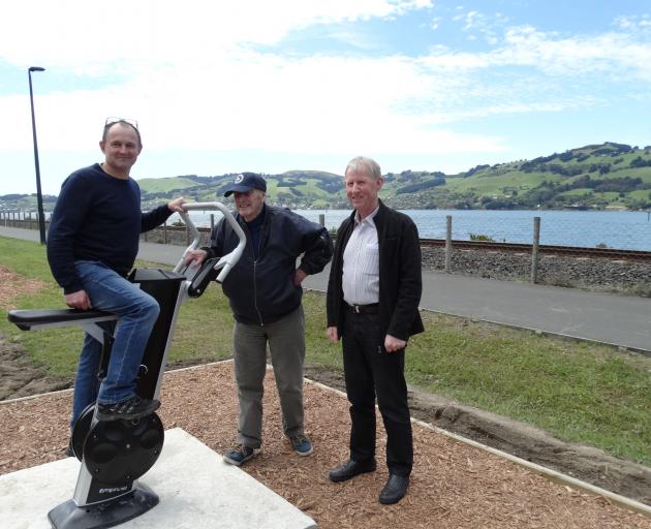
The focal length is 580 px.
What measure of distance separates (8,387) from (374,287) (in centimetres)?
441

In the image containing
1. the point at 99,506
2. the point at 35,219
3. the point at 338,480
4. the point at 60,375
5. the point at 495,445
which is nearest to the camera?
the point at 99,506

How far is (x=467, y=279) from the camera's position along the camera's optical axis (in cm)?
1273

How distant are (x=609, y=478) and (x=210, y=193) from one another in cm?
3419

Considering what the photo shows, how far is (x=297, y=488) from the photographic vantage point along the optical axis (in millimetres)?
3777

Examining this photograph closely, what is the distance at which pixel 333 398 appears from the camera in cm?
535

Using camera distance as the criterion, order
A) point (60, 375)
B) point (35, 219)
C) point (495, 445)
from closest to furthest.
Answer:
point (495, 445) → point (60, 375) → point (35, 219)

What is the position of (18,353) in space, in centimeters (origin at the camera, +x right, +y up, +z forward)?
(-379, -110, 711)

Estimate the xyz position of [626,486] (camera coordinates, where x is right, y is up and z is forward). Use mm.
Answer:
(1993, -1466, 3814)

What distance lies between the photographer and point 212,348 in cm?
742

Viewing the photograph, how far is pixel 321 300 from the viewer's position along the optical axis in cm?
1049

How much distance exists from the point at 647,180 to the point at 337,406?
80.1 m

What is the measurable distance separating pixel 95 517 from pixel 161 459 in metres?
0.73

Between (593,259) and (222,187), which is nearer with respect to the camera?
(222,187)

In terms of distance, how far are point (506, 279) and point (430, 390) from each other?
7.48 meters

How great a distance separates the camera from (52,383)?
5.94 metres

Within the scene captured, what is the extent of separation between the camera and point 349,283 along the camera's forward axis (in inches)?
141

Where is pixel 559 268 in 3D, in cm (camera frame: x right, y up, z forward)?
(490, -8, 1207)

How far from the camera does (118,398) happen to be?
2883 mm

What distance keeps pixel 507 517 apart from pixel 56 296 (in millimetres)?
10082

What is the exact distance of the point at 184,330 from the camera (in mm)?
8406

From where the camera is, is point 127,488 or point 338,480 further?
point 338,480

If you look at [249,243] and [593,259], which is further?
[593,259]
